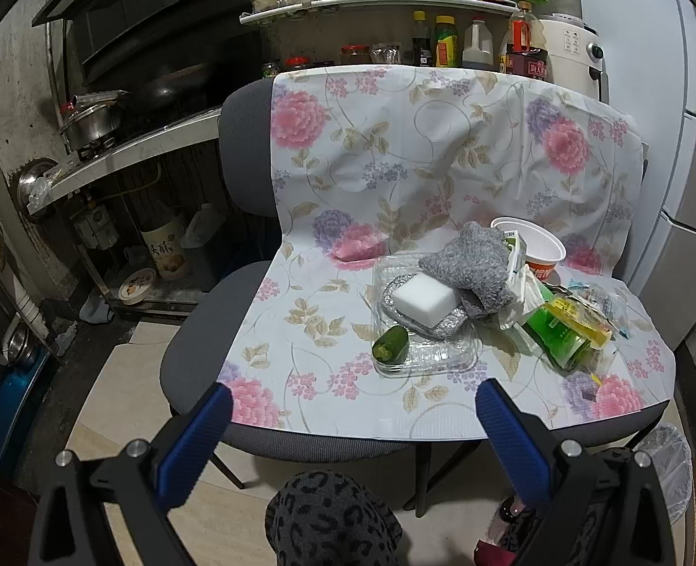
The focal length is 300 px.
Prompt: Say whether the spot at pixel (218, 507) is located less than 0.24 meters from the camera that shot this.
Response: No.

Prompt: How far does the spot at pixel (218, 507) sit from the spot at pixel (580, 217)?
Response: 1.107 meters.

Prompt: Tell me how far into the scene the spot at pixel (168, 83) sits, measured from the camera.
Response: 0.609 meters.

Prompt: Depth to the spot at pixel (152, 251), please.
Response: 1.075 meters.

